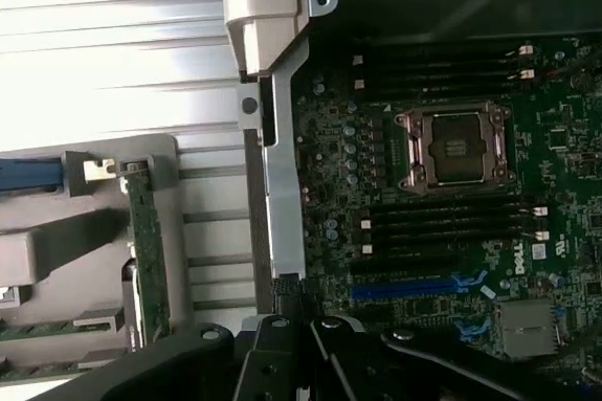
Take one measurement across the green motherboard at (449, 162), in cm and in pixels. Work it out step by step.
Real size ≈ 24.8 cm
Edge pixels: (449, 44), (449, 330)
Size in the image = 330 - 44 = 286 px
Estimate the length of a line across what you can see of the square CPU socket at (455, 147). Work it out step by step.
Real size ≈ 8.5 cm
Edge pixels: (408, 151), (505, 144)
Size in the image = sqrt((505 - 408)^2 + (151 - 144)^2) = 97 px
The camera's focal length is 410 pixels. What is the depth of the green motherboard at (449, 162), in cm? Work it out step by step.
Distance from the camera = focal length * real size / size in the image = 410 * 24.8 / 286 = 35.6 cm
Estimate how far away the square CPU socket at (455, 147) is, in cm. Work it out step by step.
Distance from the camera = focal length * real size / size in the image = 410 * 8.5 / 97 = 35.9 cm
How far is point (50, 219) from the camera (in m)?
0.360
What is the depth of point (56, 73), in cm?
37.1
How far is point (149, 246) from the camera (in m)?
0.314
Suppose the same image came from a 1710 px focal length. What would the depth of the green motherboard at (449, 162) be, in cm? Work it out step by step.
Distance from the camera = focal length * real size / size in the image = 1710 * 24.8 / 286 = 148.3 cm
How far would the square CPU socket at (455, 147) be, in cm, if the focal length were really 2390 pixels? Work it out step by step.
Distance from the camera = focal length * real size / size in the image = 2390 * 8.5 / 97 = 209.4 cm
